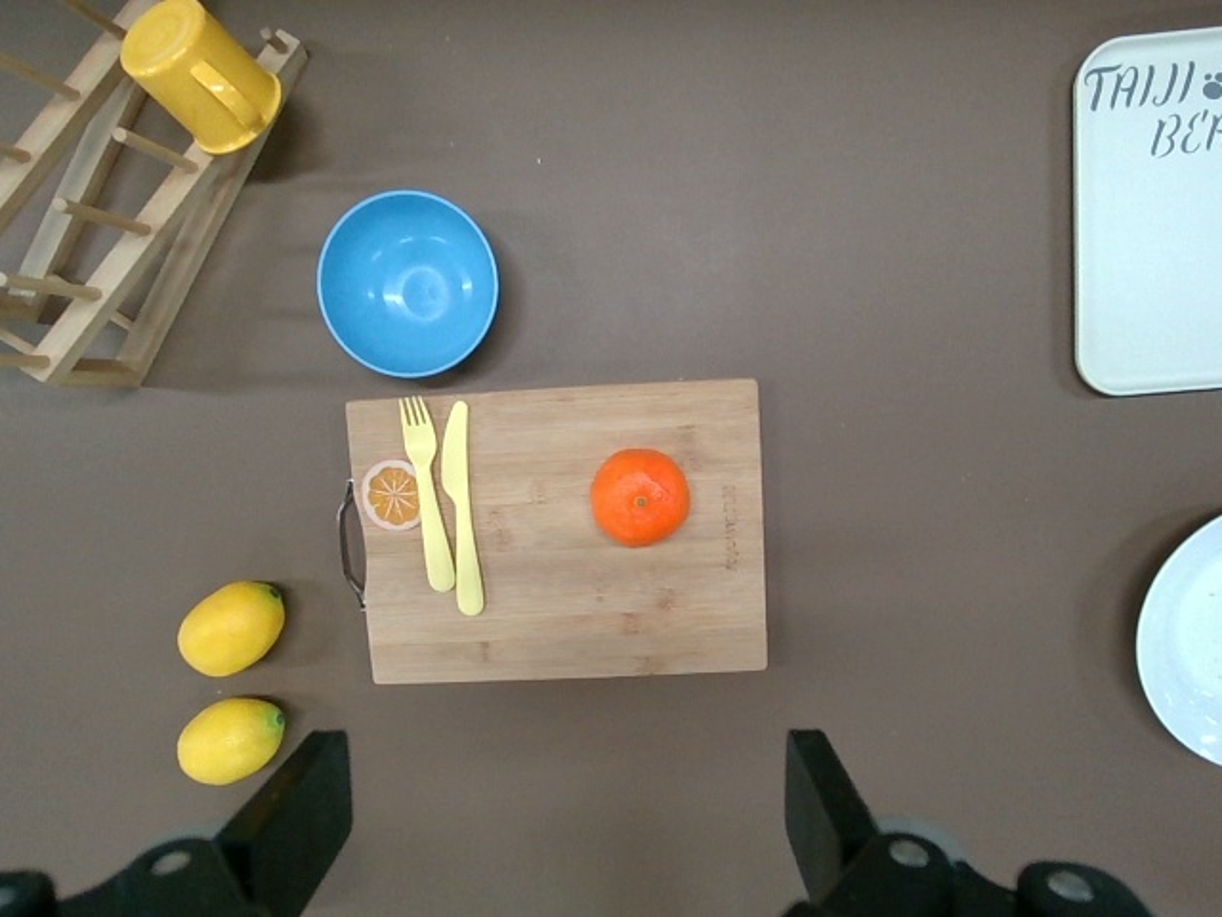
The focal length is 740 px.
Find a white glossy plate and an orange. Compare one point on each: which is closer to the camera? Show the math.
White glossy plate: pixel (1180, 612), depth ≈ 58.7 cm
Orange: pixel (638, 491), depth ≈ 53.3 cm
Depths: 53.3 < 58.7
Closer: orange
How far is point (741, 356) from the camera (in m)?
0.59
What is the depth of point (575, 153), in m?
0.58
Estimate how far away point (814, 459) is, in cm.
59.8
